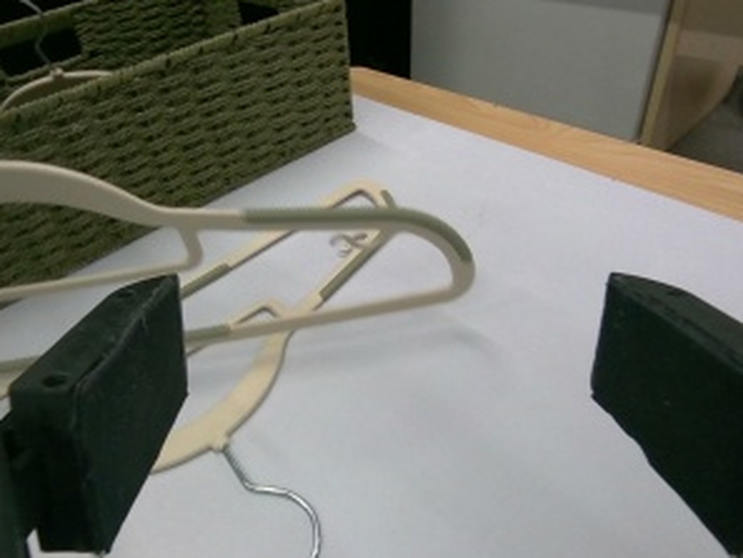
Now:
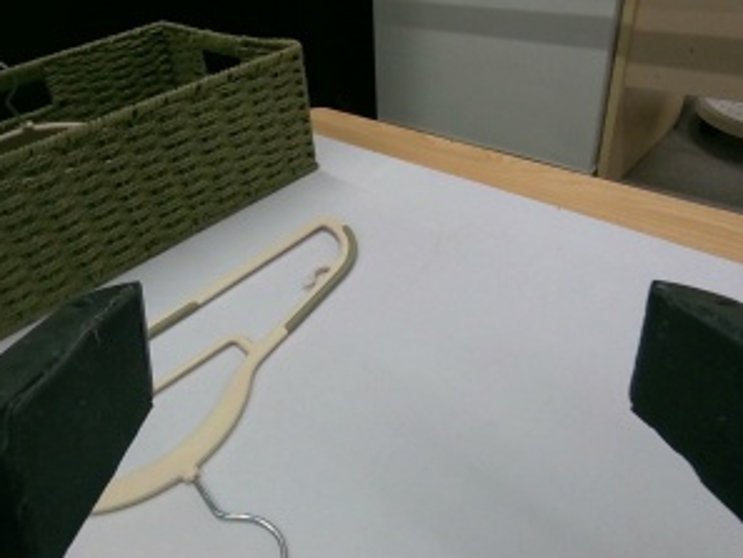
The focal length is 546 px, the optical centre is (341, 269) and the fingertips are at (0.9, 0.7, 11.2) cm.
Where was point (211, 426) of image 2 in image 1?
[242, 393]
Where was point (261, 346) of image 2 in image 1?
[294, 313]
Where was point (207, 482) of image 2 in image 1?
[237, 452]
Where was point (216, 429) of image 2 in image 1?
[247, 396]
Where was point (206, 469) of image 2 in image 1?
[236, 438]
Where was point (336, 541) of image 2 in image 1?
[371, 521]
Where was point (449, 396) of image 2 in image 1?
[491, 374]
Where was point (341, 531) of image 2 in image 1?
[376, 511]
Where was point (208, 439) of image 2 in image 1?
[239, 407]
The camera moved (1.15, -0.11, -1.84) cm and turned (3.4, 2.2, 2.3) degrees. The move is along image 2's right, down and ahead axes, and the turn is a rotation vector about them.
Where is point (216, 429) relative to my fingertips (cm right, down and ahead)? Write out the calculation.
Same point in image 1: (247, 396)
Lens distortion: small
Without the rotation = (247, 396) rotated by (-3.4, -2.2, -2.3) degrees = (230, 436)
Disparity in x = 230 − 216 = 14 px
Pixels from centre = 230 − 341 = -111 px
Depth = (focal length × move right − pixels from centre × move ahead) / disparity = (546 × 1.15 − (-111) × (-1.84)) / 14 = (627.9 − 204.24) / 14 = 423.66 / 14 = 30.3 cm
Right of the camera = (x − centre x) × depth / focal length = (216 − 341) × 30.3 / 546 = -6.9 cm
Down from the camera = (y − centre y) × depth / focal length = (429 − 269) × 30.3 / 546 = 8.9 cm
From the fingertips = (right, down, depth) − fingertips = (-6.9, 8.9, 30.3) − (0.9, 0.7, 11.2) = (-7.8, 8.2, 19.1) cm
If I closed now, would that point be between the fingertips? no
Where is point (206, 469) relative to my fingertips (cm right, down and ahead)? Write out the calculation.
Same point in image 1: (236, 438)
Lens distortion: small, but there's too little parallax to triangulate reliably
Depth ≈ 28.4 cm
Right of the camera = (x − centre x) × depth / focal length = (206 − 341) × 28.4 / 546 = -7.0 cm
Down from the camera = (y − centre y) × depth / focal length = (469 − 269) × 28.4 / 546 = 10.4 cm
From the fingertips = (right, down, depth) − fingertips = (-7.0, 10.4, 28.4) − (0.9, 0.7, 11.2) = (-7.9, 9.7, 17.2) cm
If I closed now, would that point be between the fingertips? no
